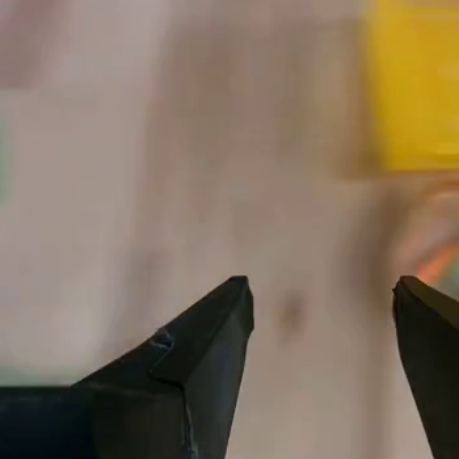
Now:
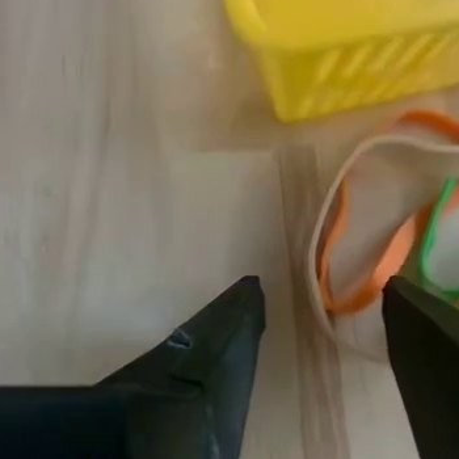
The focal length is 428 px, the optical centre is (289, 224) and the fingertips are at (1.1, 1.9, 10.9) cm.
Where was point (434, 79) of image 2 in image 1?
out of view
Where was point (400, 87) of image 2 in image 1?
out of view
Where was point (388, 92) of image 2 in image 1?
[455, 165]
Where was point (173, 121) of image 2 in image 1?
[320, 155]
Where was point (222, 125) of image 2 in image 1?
[349, 165]
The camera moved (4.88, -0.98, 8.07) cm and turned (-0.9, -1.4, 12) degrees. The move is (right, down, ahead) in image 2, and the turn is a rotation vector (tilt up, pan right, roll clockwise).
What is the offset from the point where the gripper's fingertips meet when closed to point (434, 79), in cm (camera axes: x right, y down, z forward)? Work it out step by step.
In image 1: out of view, so can't triangulate
Depth by eye: about 12.4 cm
Right of the camera = (x - centre x) * depth / focal length = (434 - 289) * 12.4 / 428 = 4.2 cm
Down from the camera = (y - centre y) * depth / focal length = (79 - 224) * 12.4 / 428 = -4.2 cm
Offset = (right, down, depth) - fingertips = (4.2, -4.2, 12.4) - (1.1, 1.9, 10.9) = (3.1, -6.1, 1.5) cm
If I closed now, would that point be between the fingertips? no
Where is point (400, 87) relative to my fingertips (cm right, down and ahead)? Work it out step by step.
In image 1: out of view, so can't triangulate
Depth by eye: about 12.4 cm
Right of the camera = (x - centre x) * depth / focal length = (400 - 289) * 12.4 / 428 = 3.2 cm
Down from the camera = (y - centre y) * depth / focal length = (87 - 224) * 12.4 / 428 = -4.0 cm
Offset = (right, down, depth) - fingertips = (3.2, -4.0, 12.4) - (1.1, 1.9, 10.9) = (2.1, -5.9, 1.5) cm
If I closed now, would that point be between the fingertips? no
